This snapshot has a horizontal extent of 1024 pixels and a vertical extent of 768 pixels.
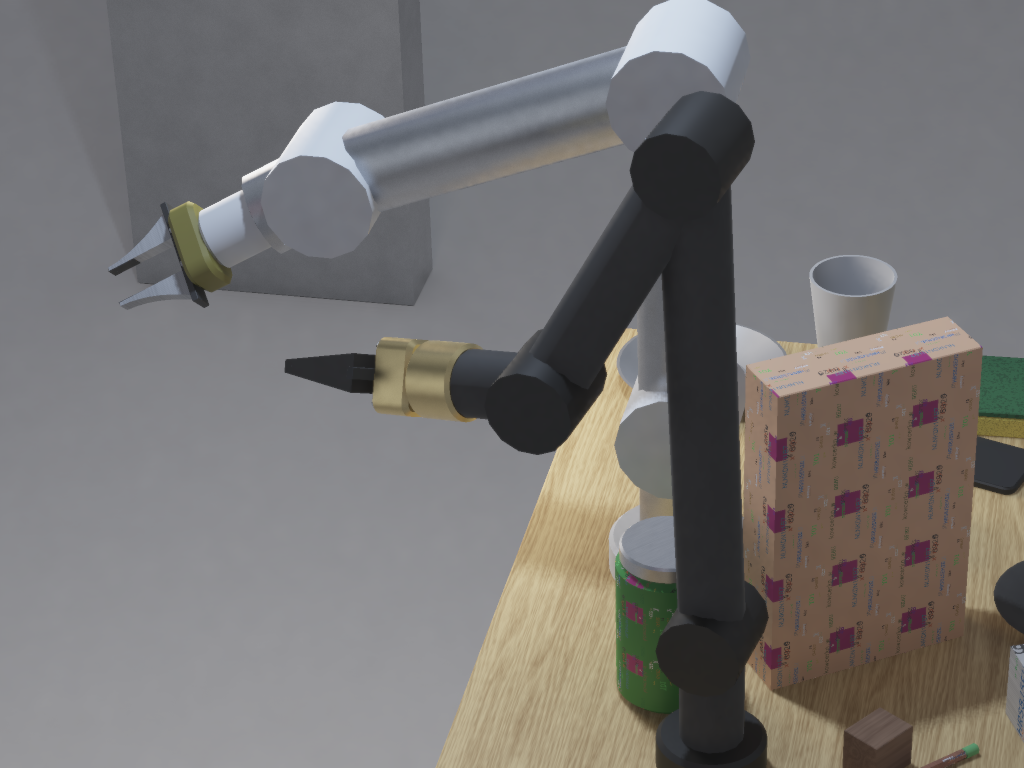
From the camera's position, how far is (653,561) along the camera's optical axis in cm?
223.3

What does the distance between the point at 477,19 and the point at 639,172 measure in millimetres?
3898

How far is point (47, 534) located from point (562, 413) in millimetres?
2309

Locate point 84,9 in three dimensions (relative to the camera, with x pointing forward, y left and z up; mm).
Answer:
(5896, 904, 792)

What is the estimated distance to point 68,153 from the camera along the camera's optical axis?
5302mm

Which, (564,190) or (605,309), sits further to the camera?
(564,190)

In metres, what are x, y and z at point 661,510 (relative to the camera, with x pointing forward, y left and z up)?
(2.411, -0.129, -0.109)

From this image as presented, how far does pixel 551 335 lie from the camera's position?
2.012 metres

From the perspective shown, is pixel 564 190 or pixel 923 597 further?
pixel 564 190

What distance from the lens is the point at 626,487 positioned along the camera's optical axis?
8.509ft

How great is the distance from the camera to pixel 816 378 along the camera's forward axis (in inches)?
86.49

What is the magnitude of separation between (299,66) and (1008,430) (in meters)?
2.160

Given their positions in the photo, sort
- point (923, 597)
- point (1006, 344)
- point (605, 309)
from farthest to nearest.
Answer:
1. point (1006, 344)
2. point (923, 597)
3. point (605, 309)

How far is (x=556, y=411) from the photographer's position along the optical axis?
79.01 inches

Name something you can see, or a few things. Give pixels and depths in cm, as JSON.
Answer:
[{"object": "box", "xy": [860, 497], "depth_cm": 225.8}, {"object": "block", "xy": [878, 742], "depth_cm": 219.7}]

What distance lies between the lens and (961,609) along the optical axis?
236.3cm

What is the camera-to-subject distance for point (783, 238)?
4.927m

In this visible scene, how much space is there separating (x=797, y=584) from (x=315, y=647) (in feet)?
5.689
